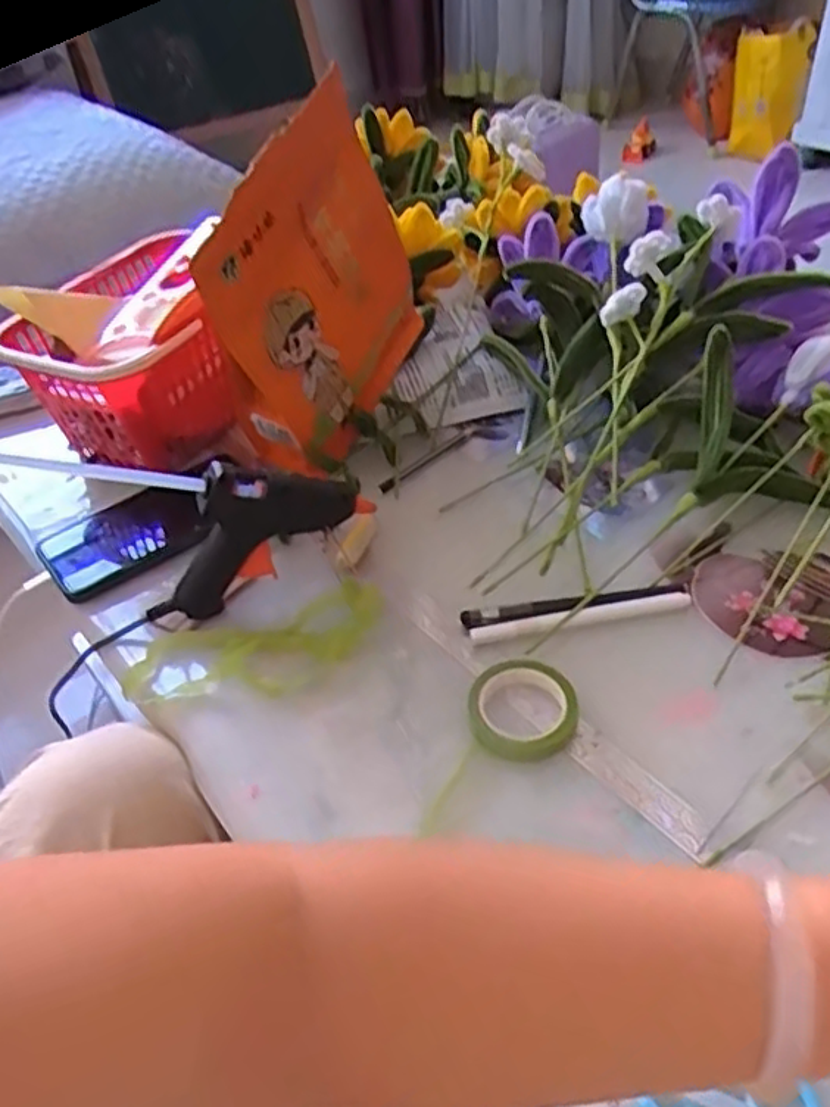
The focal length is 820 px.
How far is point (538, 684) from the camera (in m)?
0.450
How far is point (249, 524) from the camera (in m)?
0.508
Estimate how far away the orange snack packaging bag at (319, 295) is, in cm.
58.5
